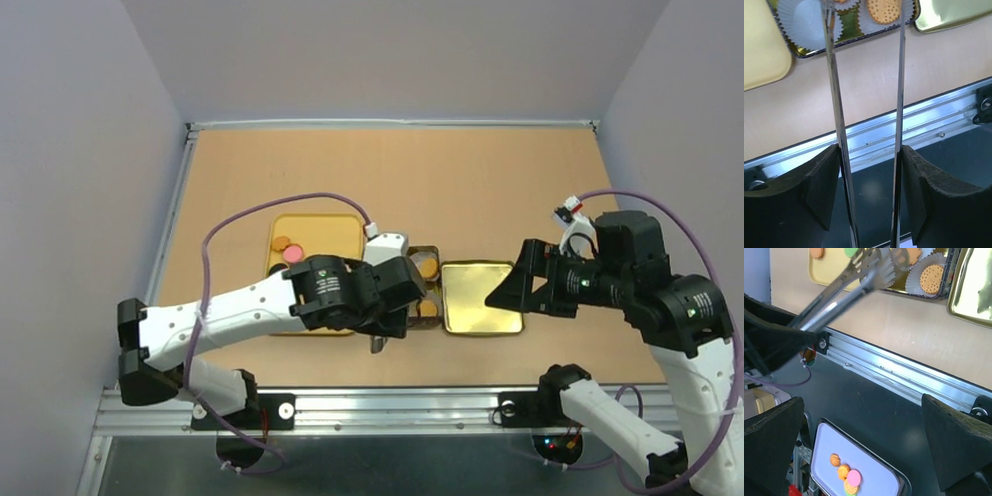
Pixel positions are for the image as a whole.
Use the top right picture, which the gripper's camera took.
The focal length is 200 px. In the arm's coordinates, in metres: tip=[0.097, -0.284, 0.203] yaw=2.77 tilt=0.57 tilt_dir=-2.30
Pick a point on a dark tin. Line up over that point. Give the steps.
Dark tin: at (809, 52)
Going straight down, the gripper lands at: (848, 96)
Offset right in the picture ≈ -0.048 m
Offset up in the picture ≈ 0.067 m
Picture right, in the arm's axes = (cos(yaw), sin(yaw)) = (cos(2.77), sin(2.77)) = (-0.932, 0.363)
Picture up, in the arm's axes = (-sin(yaw), cos(yaw)) = (-0.363, -0.932)
Move = offset right × picture right + offset up × picture up = -0.048 × (-0.932, 0.363) + 0.067 × (-0.363, -0.932) = (0.020, -0.080) m
New position = tip + move = (0.097, -0.284) + (0.020, -0.080) = (0.117, -0.364) m
Length of the move = √(0.020² + (-0.080)²) = 0.082 m
Lined up to begin with (within 0.02 m)? 0.082 ≥ 0.02, so no
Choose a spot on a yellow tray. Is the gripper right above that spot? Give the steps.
Yellow tray: at (747, 67)
Going straight down, the gripper lands at: (848, 96)
Offset right in the picture ≈ -0.136 m
Offset up in the picture ≈ 0.050 m
Picture right, in the arm's axes = (cos(yaw), sin(yaw)) = (cos(2.77), sin(2.77)) = (-0.932, 0.363)
Picture up, in the arm's axes = (-sin(yaw), cos(yaw)) = (-0.363, -0.932)
Move = offset right × picture right + offset up × picture up = -0.136 × (-0.932, 0.363) + 0.050 × (-0.363, -0.932) = (0.109, -0.096) m
New position = tip + move = (0.097, -0.284) + (0.109, -0.096) = (0.206, -0.380) m
Length of the move = √(0.109² + (-0.096)²) = 0.145 m
Lined up (within 0.02 m)? 0.145 ≥ 0.02, so no
